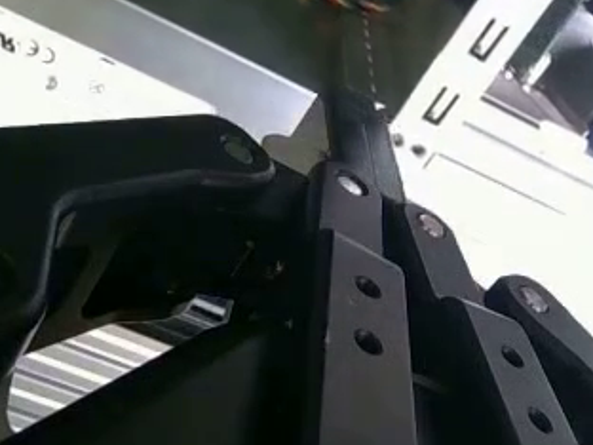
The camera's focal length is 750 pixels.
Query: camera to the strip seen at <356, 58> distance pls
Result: Roughly 0.253 m.
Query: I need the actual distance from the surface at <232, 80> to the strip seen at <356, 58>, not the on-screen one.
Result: Somewhere around 0.056 m.
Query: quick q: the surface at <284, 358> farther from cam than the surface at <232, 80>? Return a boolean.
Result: false
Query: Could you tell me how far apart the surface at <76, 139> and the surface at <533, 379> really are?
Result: They're about 0.063 m apart.
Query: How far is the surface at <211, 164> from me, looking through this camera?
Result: Estimated at 0.103 m.
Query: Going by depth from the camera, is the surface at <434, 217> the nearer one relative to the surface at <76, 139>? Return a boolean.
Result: false
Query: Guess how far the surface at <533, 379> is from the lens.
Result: It's about 0.090 m away.
